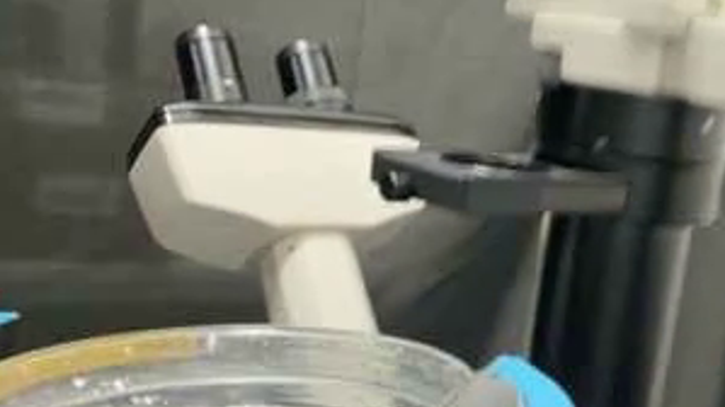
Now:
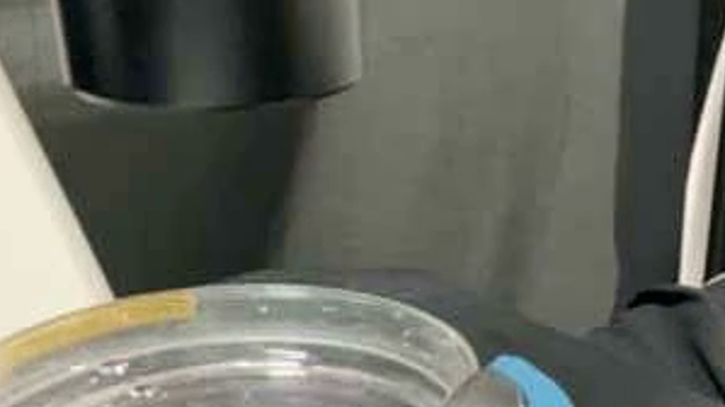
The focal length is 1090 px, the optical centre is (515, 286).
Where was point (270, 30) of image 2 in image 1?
[613, 406]
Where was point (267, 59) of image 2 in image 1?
out of view
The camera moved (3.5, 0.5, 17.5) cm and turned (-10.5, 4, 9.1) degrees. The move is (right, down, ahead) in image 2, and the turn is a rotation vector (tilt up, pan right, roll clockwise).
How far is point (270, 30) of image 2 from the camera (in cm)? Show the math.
Same point in image 1: (613, 406)
Lens distortion: small
Without the rotation = (613, 406) rotated by (10.5, -4, -9.1) degrees = (538, 195)
Parallax in x = 538 - 270 = 268 px
Pixels from centre = 538 - 515 = 23 px
Depth = (focal length * move right - pixels from centre * move ahead) / parallax = (1090 * 3.5 - 23 * 17.5) / 268 = (3815 - 402.5) / 268 = 3412.5 / 268 = 12.7 cm
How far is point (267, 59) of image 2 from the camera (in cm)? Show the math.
Same point in image 1: out of view, so can't triangulate
Estimated depth: about 13.1 cm
